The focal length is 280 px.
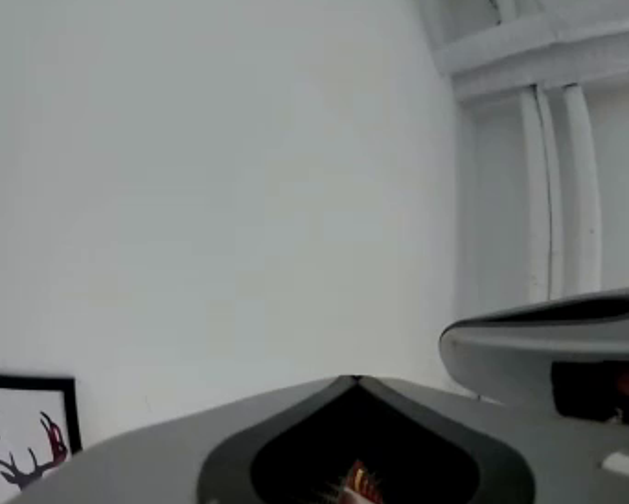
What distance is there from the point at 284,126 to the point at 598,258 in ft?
3.780

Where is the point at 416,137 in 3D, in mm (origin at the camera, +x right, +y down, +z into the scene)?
(330, -382, 831)

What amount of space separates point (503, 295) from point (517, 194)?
0.496 metres

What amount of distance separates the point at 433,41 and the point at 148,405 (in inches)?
59.48

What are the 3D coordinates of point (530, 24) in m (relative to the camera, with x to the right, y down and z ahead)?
(0.757, -0.835, 0.643)

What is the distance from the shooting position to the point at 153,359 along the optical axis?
1.174 feet

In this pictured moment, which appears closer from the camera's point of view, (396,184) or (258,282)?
(258,282)

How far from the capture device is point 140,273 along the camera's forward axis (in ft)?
1.162

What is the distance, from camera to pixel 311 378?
0.543 m

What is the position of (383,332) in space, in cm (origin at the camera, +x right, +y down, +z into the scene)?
(17.9, 21.4, 70.5)

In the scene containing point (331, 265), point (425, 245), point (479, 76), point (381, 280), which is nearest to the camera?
point (331, 265)

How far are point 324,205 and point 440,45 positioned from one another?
1133mm

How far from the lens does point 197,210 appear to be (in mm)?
405

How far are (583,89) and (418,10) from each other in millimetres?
850

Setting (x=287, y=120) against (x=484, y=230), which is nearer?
(x=287, y=120)

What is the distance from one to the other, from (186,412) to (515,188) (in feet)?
4.823

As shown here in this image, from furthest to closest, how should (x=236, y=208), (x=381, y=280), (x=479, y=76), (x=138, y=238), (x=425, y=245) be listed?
(x=479, y=76), (x=425, y=245), (x=381, y=280), (x=236, y=208), (x=138, y=238)

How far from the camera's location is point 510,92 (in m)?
0.991

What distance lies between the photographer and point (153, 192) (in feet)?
1.195

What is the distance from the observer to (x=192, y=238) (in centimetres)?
40.1

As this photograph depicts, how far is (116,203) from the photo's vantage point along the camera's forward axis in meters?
0.333

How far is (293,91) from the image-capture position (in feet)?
1.675
